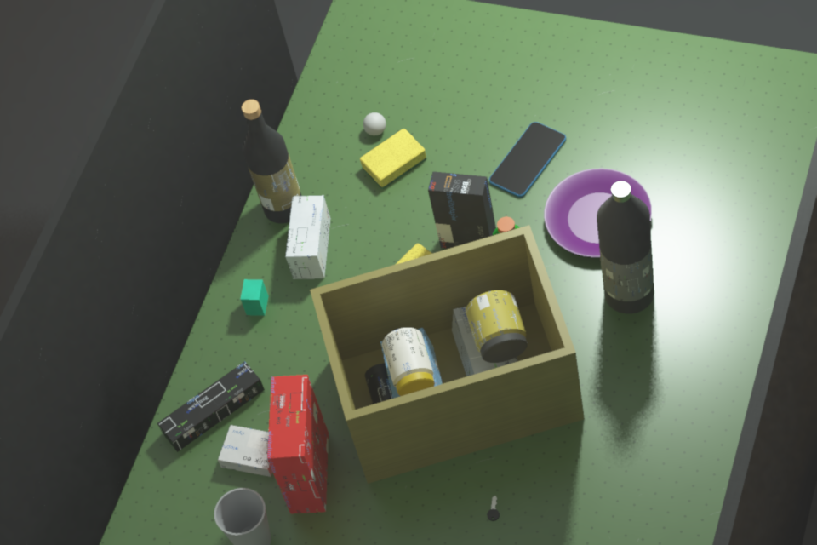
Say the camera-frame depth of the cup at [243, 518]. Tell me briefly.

3.23 meters from the camera.

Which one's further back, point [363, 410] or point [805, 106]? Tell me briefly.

point [805, 106]

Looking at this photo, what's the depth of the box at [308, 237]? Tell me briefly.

I'd say 3.47 meters.

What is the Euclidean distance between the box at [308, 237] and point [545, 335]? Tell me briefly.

It's about 0.46 meters.

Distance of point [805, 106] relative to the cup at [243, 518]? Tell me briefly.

~1.27 meters

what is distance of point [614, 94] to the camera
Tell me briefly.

Around 3.64 meters.

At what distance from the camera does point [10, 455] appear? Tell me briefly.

It's roughly 3.28 meters from the lens.

